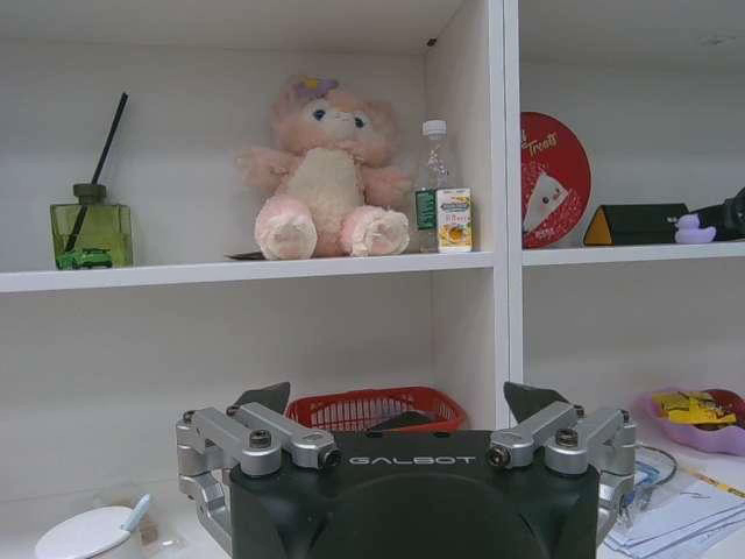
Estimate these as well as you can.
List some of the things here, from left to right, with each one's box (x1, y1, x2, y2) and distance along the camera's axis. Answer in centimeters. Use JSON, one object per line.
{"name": "green glass diffuser bottle", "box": [50, 93, 133, 270], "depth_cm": 63.9}
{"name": "green toy car", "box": [56, 248, 113, 270], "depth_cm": 50.1}
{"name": "pink plush toy", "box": [239, 78, 411, 260], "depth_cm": 61.8}
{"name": "red plastic basket", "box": [286, 387, 467, 432], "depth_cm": 76.7}
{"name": "clear plastic bottle", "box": [414, 120, 457, 253], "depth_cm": 61.3}
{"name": "small juice carton", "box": [437, 189, 473, 253], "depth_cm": 56.9}
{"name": "purple bowl", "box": [637, 388, 745, 457], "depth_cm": 79.4}
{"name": "yellow snack packet", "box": [653, 391, 737, 425], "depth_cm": 73.3}
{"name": "purple rubber duck", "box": [675, 213, 717, 245], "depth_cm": 66.7}

